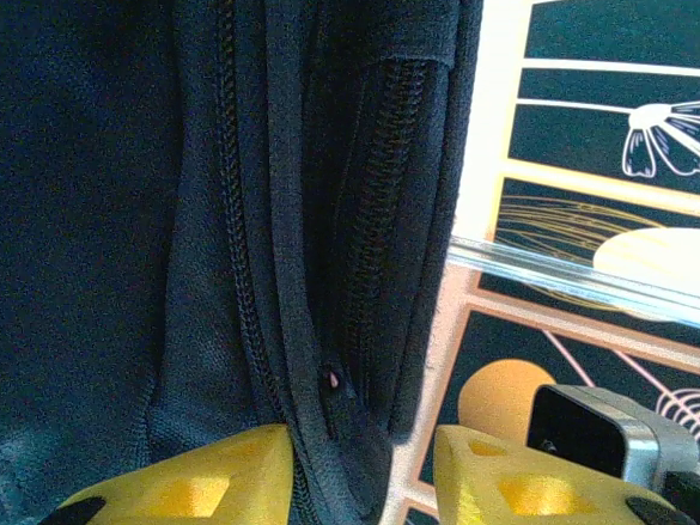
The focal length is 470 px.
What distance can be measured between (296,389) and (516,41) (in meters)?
0.483

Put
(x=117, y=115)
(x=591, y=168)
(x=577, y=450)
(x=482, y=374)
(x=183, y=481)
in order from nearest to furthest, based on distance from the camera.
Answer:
(x=183, y=481) → (x=117, y=115) → (x=577, y=450) → (x=591, y=168) → (x=482, y=374)

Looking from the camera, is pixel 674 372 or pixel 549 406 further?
pixel 674 372

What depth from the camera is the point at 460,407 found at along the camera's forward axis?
789mm

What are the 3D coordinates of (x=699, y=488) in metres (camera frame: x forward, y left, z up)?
(0.112, -0.085, -0.055)

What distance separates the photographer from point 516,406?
777 mm

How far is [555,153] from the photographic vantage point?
59.2 cm

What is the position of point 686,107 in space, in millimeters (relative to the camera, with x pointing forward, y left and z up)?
(464, -332, 153)

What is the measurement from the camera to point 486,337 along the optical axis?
2.717ft

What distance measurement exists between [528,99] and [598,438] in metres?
0.480

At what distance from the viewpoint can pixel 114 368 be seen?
0.102m

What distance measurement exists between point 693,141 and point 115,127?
586mm

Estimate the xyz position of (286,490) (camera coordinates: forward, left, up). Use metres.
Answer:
(0.084, 0.011, -0.041)

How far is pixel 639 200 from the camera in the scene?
24.04 inches

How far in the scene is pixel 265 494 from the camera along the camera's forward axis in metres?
0.067

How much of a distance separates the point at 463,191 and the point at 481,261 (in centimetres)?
17.2

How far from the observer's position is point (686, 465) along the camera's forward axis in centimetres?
11.6

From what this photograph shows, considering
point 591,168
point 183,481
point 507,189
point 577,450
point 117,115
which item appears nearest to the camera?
point 183,481

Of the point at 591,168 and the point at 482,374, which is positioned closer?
the point at 591,168

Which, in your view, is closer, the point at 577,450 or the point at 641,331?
the point at 577,450

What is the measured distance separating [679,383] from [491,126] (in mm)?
533

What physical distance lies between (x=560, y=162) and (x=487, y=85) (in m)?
0.150

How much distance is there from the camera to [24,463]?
0.101 meters
